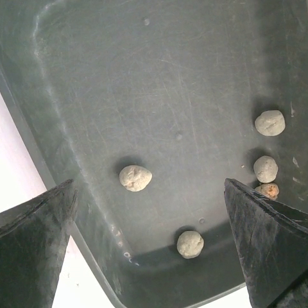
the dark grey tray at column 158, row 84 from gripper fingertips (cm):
13.8
